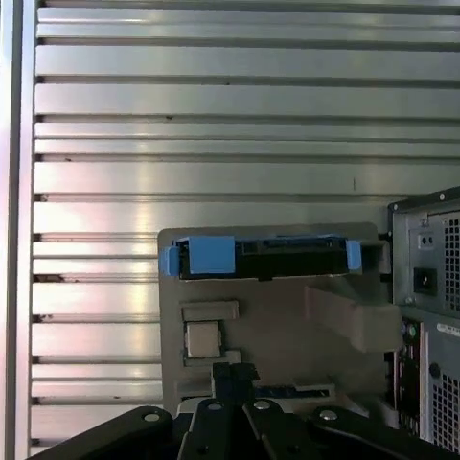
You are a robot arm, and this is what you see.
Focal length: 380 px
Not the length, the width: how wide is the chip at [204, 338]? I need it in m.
0.033 m
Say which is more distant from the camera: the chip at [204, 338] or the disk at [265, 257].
the chip
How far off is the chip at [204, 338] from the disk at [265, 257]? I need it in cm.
16.3 cm
